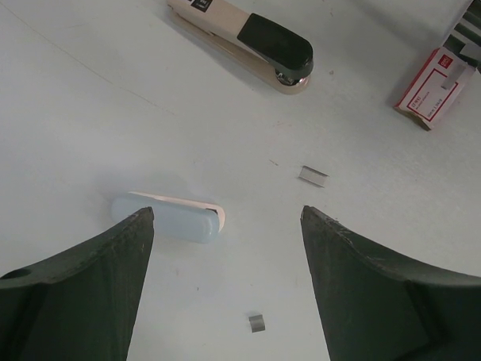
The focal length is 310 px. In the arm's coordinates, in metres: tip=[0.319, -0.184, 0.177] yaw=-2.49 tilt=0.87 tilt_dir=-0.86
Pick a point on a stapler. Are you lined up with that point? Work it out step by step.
Stapler: at (277, 55)
Where the gripper would land if lowered vertically: (240, 188)
Gap right in the picture ≈ 0.033 m
Gap up in the picture ≈ 0.111 m
Picture right, in the arm's axes = (cos(yaw), sin(yaw)) = (cos(-2.49), sin(-2.49)) = (-0.795, -0.606)
Picture up, in the arm's axes = (-sin(yaw), cos(yaw)) = (0.606, -0.795)
Move = gap right * picture right + gap up * picture up = 0.033 * (-0.795, -0.606) + 0.111 * (0.606, -0.795) = (0.041, -0.108) m
Goal = tip + move = (0.319, -0.184) + (0.041, -0.108) = (0.360, -0.292) m
Length of the move = sqrt(0.041^2 + (-0.108)^2) = 0.116 m
Lined up (within 0.02 m)? 0.116 >= 0.02, so no
